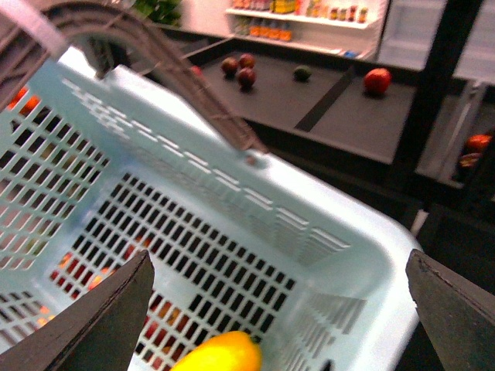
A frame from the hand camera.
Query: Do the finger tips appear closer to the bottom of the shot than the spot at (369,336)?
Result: No.
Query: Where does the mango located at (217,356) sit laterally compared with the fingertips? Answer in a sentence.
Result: Measured sideways from the fingers, the position of the mango located at (217,356) is 38mm to the left.
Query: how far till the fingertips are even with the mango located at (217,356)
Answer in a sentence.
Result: Along the tool axis, the mango located at (217,356) sits beyond the tool tip by 101mm.
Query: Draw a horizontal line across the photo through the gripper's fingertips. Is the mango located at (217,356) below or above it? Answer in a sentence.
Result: In the photo, the mango located at (217,356) is below the gripper's fingertips.
